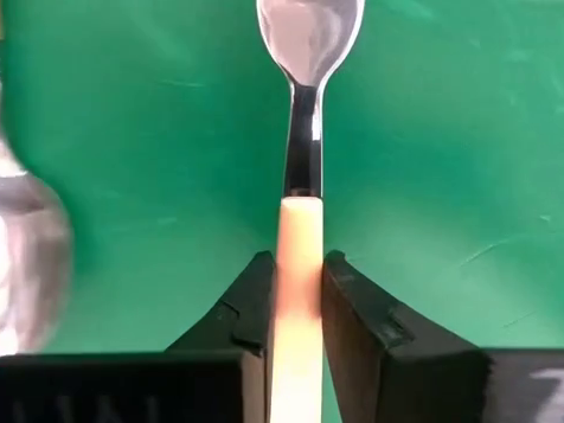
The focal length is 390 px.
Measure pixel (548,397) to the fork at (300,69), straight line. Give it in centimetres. 8.4cm
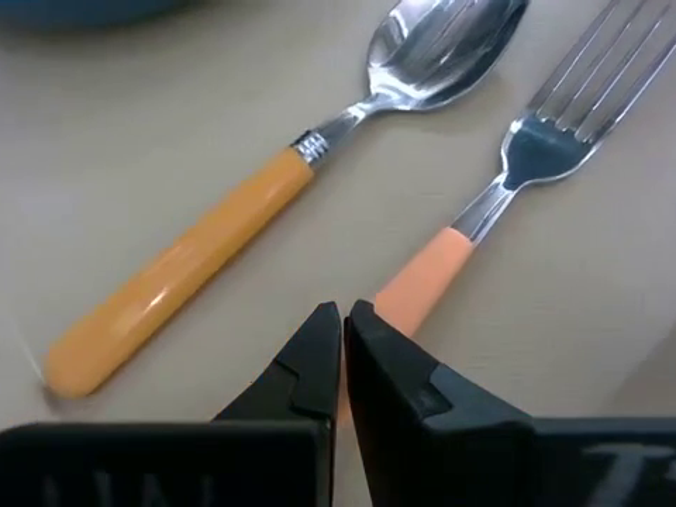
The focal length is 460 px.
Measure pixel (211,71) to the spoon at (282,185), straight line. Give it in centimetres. 7.2cm
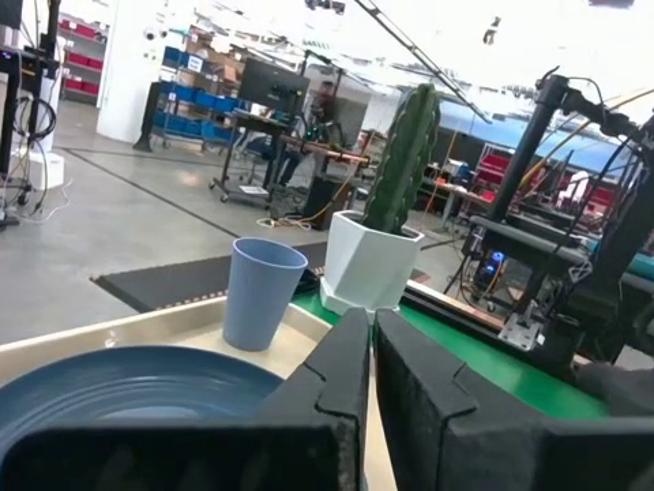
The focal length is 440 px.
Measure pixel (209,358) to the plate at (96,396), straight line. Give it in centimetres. 9.2cm
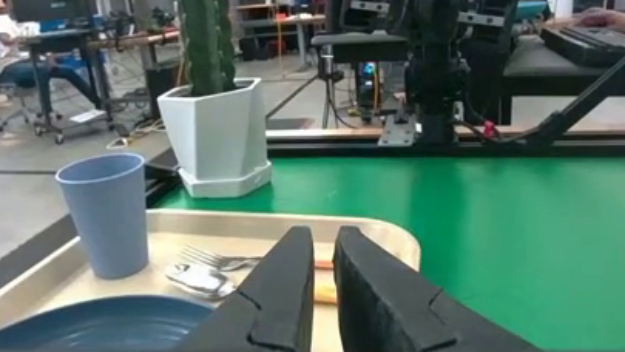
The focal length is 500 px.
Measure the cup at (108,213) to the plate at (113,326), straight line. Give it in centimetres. 11.9cm
